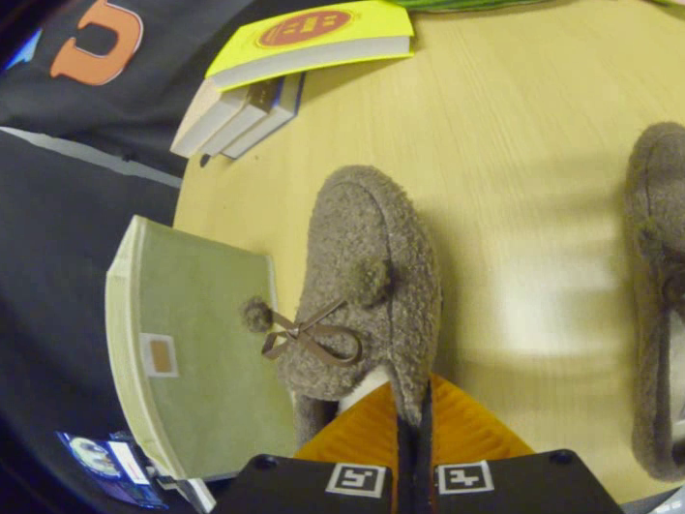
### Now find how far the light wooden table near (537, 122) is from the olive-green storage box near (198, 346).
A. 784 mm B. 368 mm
B.

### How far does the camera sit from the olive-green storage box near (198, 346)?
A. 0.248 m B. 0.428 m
A.

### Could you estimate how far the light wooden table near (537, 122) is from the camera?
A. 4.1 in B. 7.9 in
B.

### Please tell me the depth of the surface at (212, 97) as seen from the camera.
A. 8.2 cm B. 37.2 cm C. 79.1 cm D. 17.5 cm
B.

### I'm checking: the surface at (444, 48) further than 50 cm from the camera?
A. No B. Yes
A.

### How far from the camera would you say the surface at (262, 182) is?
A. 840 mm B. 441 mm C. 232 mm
B.

